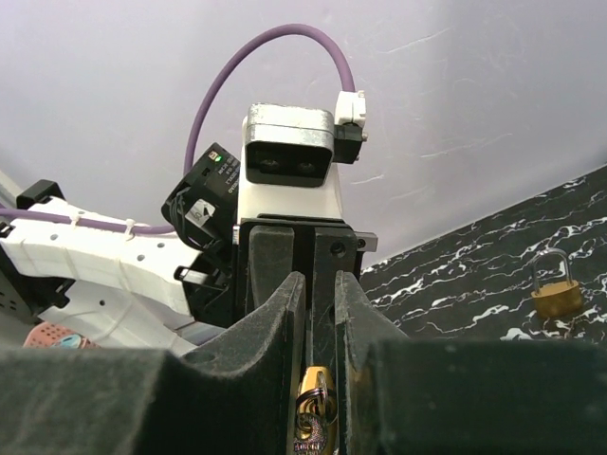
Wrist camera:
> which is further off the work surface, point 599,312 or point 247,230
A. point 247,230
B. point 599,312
A
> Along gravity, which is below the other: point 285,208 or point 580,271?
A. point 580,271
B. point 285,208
A
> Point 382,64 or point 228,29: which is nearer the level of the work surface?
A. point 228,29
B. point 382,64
B
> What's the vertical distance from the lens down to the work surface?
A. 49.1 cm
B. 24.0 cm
A
